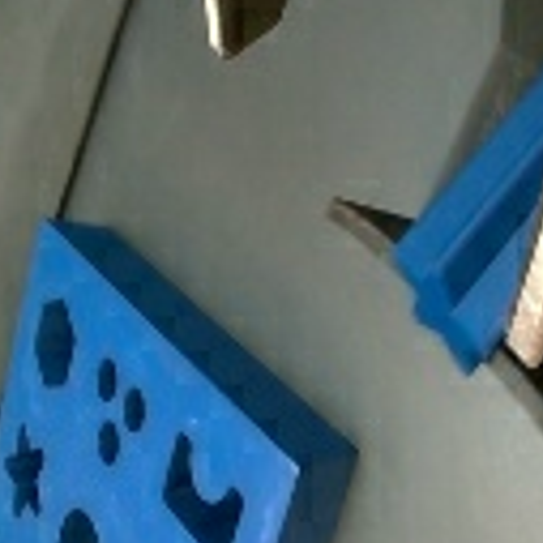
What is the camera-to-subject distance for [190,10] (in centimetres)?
42.7

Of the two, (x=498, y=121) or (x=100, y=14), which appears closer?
(x=498, y=121)

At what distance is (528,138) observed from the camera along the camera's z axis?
0.23 metres

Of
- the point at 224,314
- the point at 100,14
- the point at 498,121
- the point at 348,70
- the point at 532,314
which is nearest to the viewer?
the point at 532,314

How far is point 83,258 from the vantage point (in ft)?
1.33

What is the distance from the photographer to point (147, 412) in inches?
14.27

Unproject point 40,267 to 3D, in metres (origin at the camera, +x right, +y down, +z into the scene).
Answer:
(-0.143, -0.002, 0.433)

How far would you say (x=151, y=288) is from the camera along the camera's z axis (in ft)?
1.33

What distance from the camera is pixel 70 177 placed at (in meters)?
0.50

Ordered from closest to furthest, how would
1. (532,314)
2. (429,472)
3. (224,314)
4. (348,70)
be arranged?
(532,314) → (429,472) → (348,70) → (224,314)

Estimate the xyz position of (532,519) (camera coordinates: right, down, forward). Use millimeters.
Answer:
(112, 80, 276)

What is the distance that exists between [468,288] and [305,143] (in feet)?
0.55

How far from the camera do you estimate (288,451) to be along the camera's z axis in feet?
1.00

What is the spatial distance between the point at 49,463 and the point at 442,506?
0.24m

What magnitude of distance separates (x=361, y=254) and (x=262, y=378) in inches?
2.91

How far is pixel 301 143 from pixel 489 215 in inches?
6.70

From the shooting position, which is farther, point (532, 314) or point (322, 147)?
point (322, 147)

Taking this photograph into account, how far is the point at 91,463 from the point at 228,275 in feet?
0.37

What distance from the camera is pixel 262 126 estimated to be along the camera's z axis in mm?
384

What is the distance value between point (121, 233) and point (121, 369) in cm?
10.6

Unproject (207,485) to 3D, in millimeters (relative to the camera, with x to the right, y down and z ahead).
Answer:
(-31, 79, 332)

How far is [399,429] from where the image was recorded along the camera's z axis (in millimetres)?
320

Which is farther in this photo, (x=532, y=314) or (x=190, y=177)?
(x=190, y=177)
